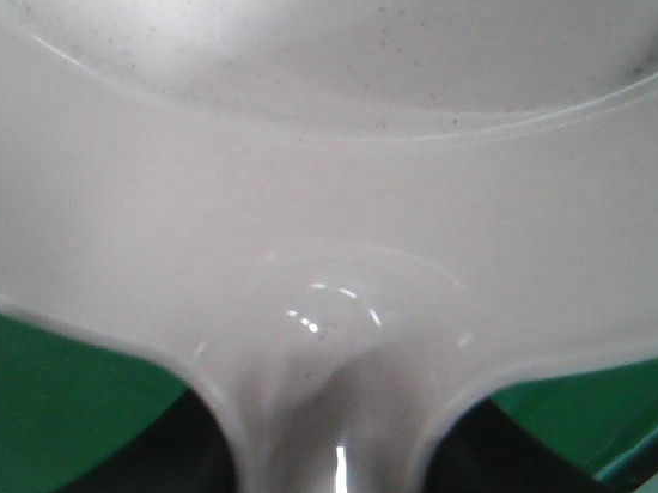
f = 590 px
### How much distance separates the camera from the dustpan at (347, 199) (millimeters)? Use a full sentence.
The distance between the lens and the dustpan at (347, 199) is 116 mm.

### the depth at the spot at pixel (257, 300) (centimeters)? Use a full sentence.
The distance from the camera to the spot at pixel (257, 300) is 10.6 cm.

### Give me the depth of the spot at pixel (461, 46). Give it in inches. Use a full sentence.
Measured from the camera, the spot at pixel (461, 46) is 4.6 in away.

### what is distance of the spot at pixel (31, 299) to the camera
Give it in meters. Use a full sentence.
Looking through the camera, the spot at pixel (31, 299) is about 0.112 m away.

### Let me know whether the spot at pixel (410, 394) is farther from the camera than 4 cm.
Yes.

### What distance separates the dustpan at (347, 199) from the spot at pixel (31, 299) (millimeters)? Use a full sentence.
Taking depth into account, the dustpan at (347, 199) and the spot at pixel (31, 299) are 62 mm apart.

